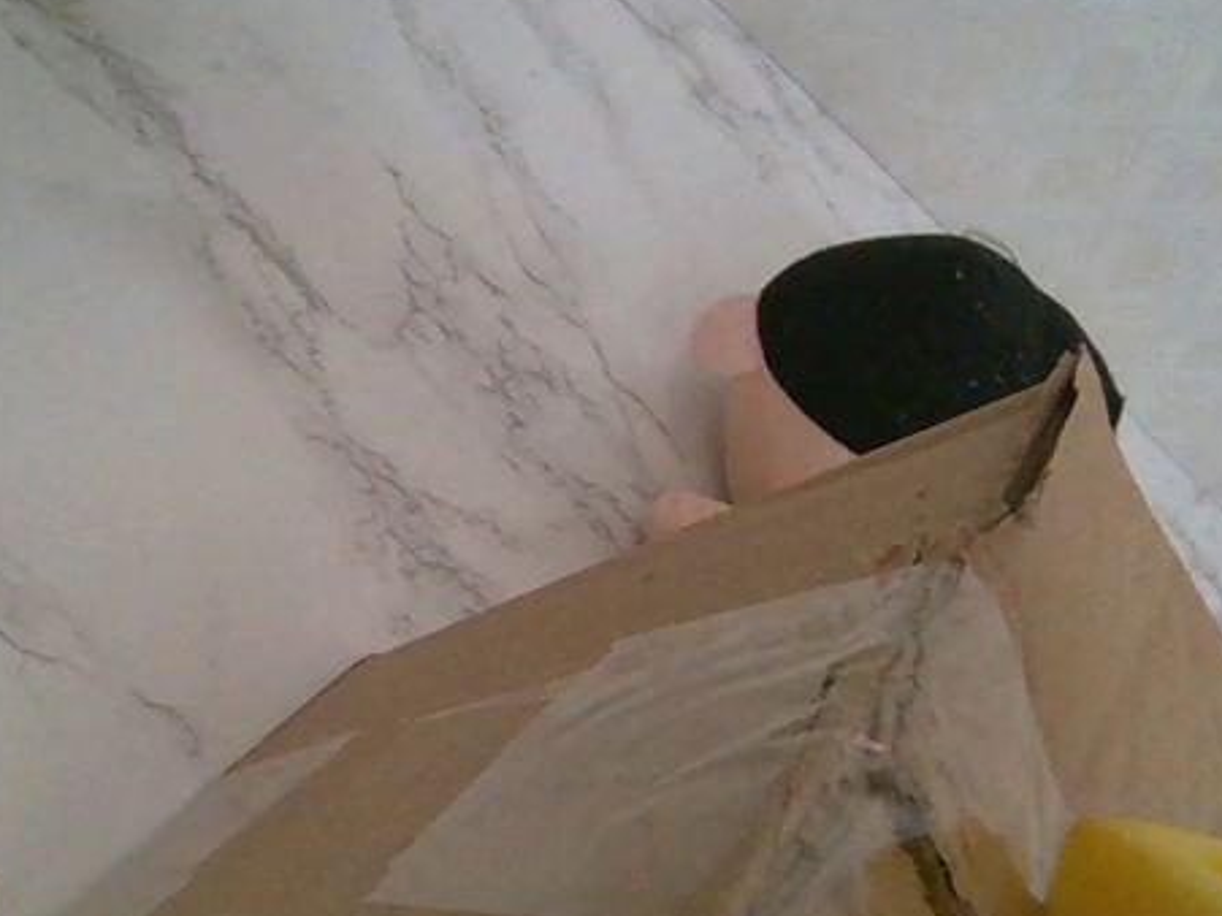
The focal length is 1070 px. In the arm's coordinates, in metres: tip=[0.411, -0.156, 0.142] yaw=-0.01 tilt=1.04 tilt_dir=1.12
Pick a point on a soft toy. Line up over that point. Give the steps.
Soft toy: at (876, 340)
Where the gripper would land: (366, 884)
Offset right in the image ≈ 0.161 m
Offset up in the image ≈ 0.147 m
Image right, in the arm's axes = (cos(yaw), sin(yaw)) = (cos(-0.01), sin(-0.01)) = (1.000, -0.010)
Image up, in the arm's axes = (-sin(yaw), cos(yaw)) = (0.010, 1.000)
Move = offset right * image right + offset up * image up = 0.161 * (1.000, -0.010) + 0.147 * (0.010, 1.000) = (0.162, 0.145) m
Target = tip + move = (0.411, -0.156) + (0.162, 0.145) = (0.573, -0.011) m
Length of the move = sqrt(0.162^2 + 0.145^2) = 0.217 m
Lined up to begin with (within 0.02 m)? 0.217 >= 0.02, so no
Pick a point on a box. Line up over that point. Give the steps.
Box: at (638, 882)
Where the gripper would land: (366, 884)
Offset right in the image ≈ 0.007 m
Offset up in the image ≈ -0.001 m
Image right, in the arm's axes = (cos(yaw), sin(yaw)) = (cos(-0.01), sin(-0.01)) = (1.000, -0.010)
Image up, in the arm's axes = (-sin(yaw), cos(yaw)) = (0.010, 1.000)
Move = offset right * image right + offset up * image up = 0.007 * (1.000, -0.010) + (-0.001) * (0.010, 1.000) = (0.007, -0.001) m
Target = tip + move = (0.411, -0.156) + (0.007, -0.001) = (0.418, -0.157) m
Length of the move = sqrt(0.007^2 + (-0.001)^2) = 0.007 m
Lined up to begin with (within 0.02 m)? 0.007 < 0.02, so yes
